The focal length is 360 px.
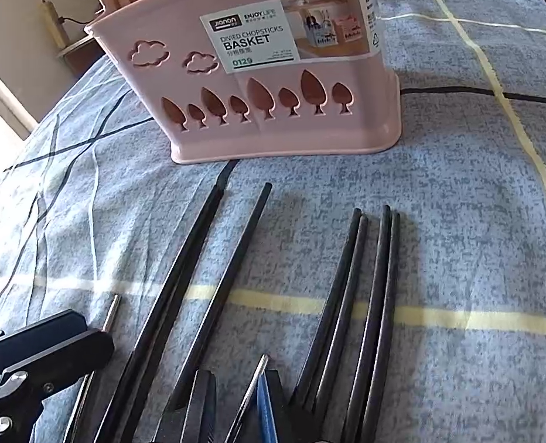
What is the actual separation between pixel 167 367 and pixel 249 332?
0.038 meters

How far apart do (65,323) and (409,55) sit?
0.939 feet

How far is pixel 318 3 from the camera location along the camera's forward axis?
5.15 inches

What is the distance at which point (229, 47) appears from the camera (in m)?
0.159

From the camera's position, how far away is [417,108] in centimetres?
19.6

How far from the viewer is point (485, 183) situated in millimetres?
147

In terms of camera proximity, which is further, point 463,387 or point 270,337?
point 270,337

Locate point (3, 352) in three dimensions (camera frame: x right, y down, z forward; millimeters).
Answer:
(-124, 55, 124)

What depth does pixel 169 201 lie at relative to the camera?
0.666 ft

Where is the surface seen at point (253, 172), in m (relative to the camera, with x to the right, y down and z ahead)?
(-0.010, -0.027, 0.196)

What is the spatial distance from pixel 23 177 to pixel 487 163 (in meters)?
0.414

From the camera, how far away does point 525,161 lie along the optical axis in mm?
148

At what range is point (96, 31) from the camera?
0.515 ft

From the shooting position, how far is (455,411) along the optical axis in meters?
0.093

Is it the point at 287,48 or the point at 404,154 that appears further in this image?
the point at 404,154

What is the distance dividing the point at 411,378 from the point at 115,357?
0.126 metres

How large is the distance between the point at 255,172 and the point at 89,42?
54.25 inches

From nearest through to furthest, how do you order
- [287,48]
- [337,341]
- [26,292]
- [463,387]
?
[463,387]
[337,341]
[287,48]
[26,292]

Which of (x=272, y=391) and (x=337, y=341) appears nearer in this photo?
(x=272, y=391)

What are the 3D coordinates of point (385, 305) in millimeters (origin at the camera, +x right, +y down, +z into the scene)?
(41, 29, 123)

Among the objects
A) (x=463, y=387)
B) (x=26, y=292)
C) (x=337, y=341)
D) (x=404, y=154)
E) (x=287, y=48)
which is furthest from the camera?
(x=26, y=292)

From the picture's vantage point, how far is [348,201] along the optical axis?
0.537 feet

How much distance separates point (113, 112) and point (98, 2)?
4.977 ft
